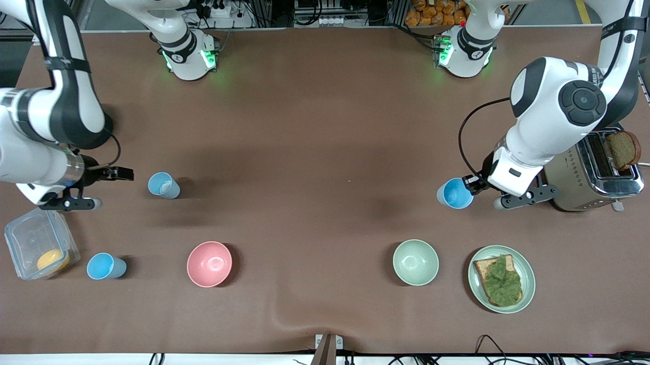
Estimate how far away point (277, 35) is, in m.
1.339
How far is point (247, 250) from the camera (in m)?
1.052
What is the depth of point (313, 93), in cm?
123.7
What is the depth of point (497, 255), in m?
1.023
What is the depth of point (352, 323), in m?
0.958
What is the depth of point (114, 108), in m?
1.244
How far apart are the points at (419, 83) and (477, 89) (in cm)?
20.7
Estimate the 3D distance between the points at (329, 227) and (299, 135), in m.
0.356
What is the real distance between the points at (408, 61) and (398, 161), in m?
0.431
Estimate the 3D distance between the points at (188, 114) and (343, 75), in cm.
59.3
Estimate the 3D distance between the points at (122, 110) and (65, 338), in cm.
76.7
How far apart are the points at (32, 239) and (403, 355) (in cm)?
120.9
